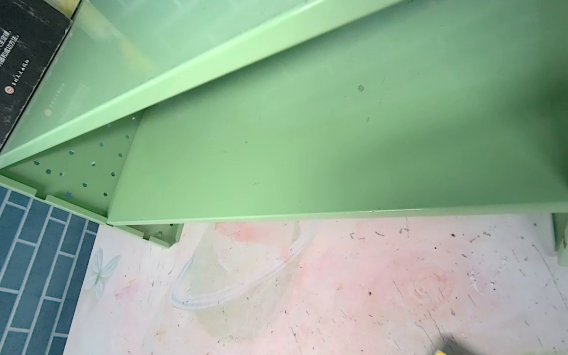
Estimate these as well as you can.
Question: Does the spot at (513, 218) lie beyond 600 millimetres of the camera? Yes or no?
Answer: No

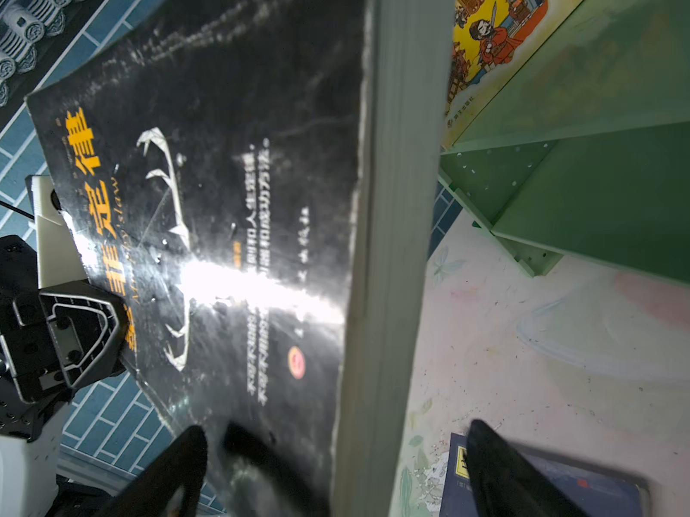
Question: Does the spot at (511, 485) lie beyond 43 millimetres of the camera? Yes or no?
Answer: Yes

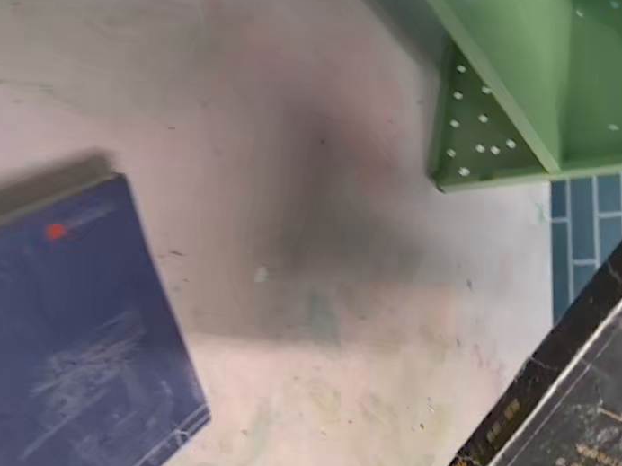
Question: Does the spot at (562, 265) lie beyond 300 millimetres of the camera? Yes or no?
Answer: Yes

